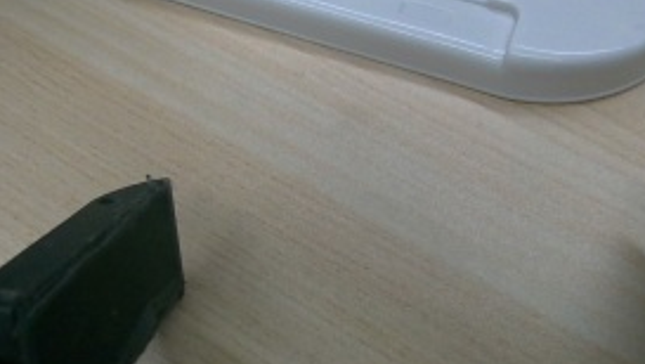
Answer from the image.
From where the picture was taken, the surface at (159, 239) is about 8 centimetres away.
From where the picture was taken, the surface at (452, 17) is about 11 centimetres away.
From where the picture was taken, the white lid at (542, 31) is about 10 centimetres away.
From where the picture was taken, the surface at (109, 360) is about 7 centimetres away.
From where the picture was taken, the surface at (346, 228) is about 10 centimetres away.
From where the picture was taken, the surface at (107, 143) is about 12 centimetres away.
